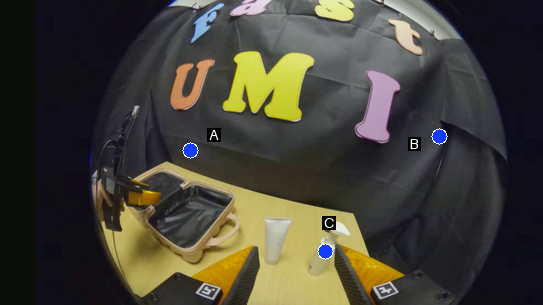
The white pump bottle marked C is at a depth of 0.35 m.
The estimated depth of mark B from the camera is 0.60 m.
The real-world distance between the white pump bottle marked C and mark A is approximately 0.87 m.
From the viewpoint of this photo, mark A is 0.93 m away.
